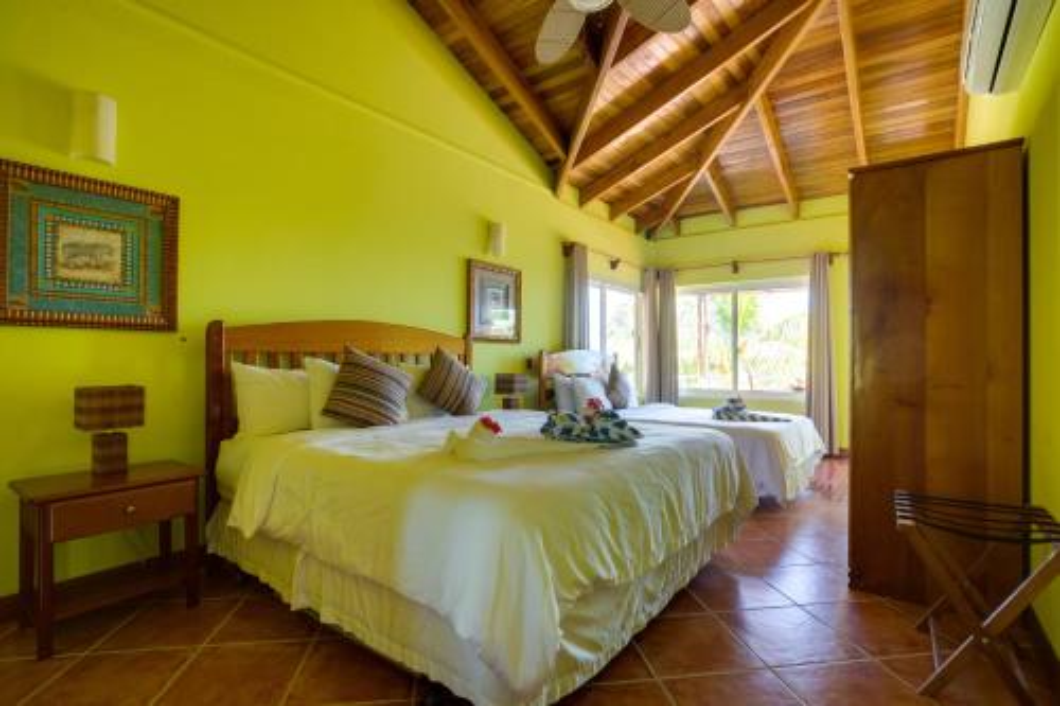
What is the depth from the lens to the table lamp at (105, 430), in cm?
215.8
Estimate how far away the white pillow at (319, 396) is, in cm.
276.4
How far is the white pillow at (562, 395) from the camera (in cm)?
460.9
